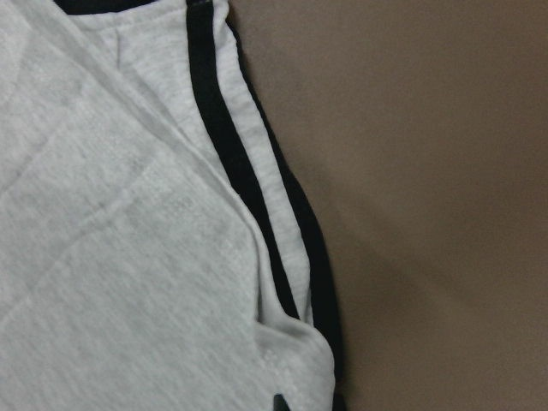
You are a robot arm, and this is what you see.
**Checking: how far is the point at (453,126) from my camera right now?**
Roughly 16.4 cm

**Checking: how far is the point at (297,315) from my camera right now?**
Roughly 16.0 cm

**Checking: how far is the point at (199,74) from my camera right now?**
Roughly 16.9 cm

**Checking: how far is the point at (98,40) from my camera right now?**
Roughly 17.5 cm

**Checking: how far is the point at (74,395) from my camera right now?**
Roughly 16.5 cm

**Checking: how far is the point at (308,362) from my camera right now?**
Roughly 15.4 cm

